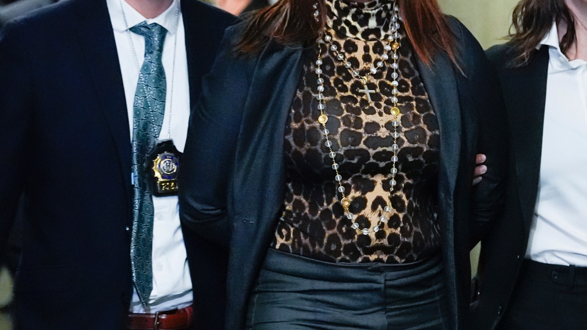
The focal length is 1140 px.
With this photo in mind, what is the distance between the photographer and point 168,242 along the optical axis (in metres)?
2.82

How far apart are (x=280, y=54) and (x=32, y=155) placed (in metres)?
0.66

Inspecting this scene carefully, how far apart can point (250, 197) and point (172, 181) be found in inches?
10.3

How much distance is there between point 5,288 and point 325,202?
4.98m

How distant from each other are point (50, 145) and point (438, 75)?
3.10ft

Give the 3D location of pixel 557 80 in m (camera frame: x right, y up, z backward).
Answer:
(0.71, 0.23, -3.04)

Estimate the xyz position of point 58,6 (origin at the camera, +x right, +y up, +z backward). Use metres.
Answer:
(-0.59, 0.40, -2.92)

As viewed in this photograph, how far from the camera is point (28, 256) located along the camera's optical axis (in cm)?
283

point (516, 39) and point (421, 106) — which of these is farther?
point (516, 39)

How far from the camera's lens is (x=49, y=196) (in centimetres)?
279

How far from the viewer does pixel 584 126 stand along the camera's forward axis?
294cm

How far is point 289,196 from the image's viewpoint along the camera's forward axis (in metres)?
2.66

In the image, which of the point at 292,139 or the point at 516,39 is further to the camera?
the point at 516,39

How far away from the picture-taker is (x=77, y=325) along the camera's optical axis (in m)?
2.81

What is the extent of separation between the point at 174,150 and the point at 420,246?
0.66 m

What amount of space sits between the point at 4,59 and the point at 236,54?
0.56 metres

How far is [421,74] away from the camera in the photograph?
2.70 m

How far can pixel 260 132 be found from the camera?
266 centimetres

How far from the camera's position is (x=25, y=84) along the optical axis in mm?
2764

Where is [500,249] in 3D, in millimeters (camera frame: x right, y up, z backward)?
(539, -221, -2955)
